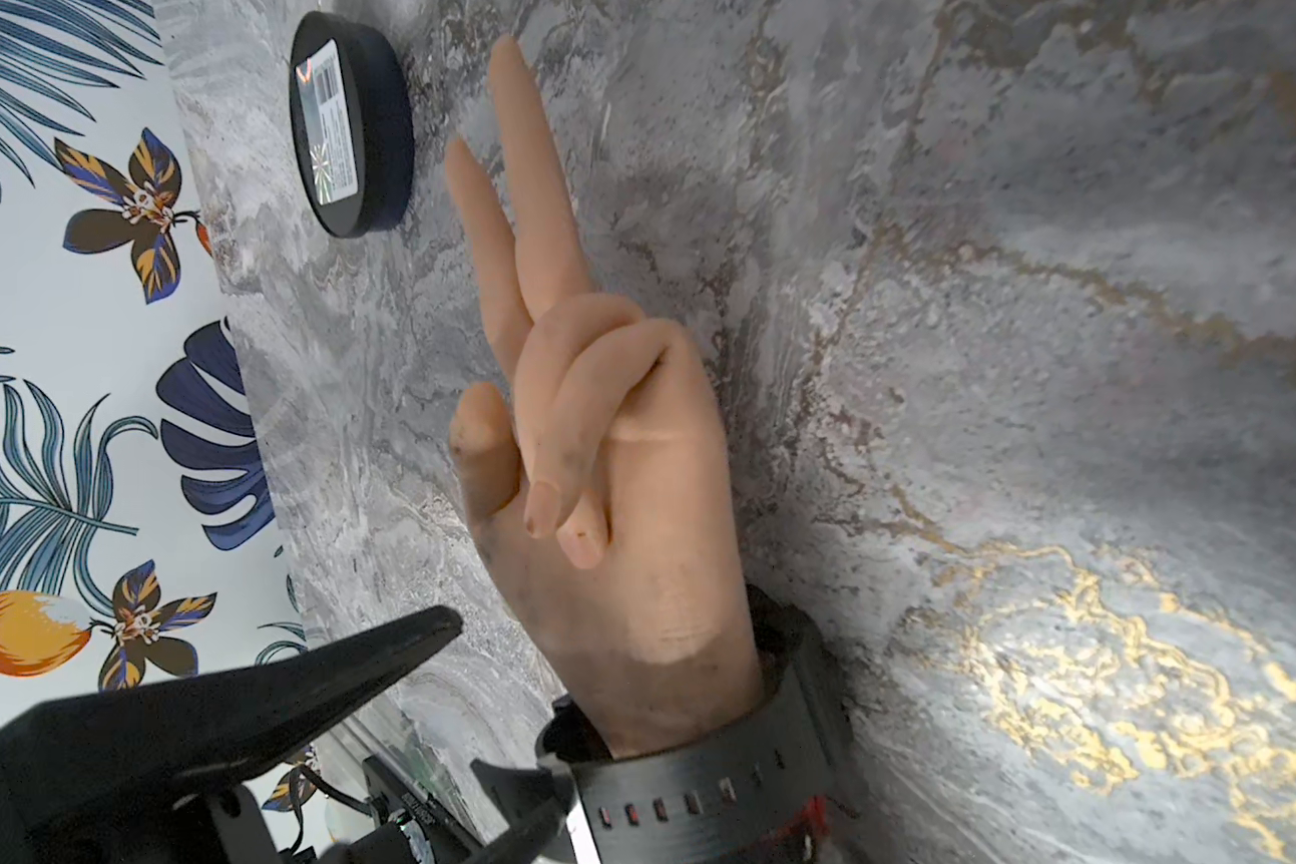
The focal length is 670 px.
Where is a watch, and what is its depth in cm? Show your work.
Pixel: (675, 807)
Edges: (565, 825), (830, 667)
Size in the image = √((830 - 565)² + (825 - 667)²) = 309 px
Actual size ≈ 7.5 cm
Distance from the camera = focal length × actual size / size in the image = 670 × 7.5 / 309 = 16.3 cm
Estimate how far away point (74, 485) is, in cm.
58.5
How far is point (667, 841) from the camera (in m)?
0.15
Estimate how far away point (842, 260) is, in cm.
15.1
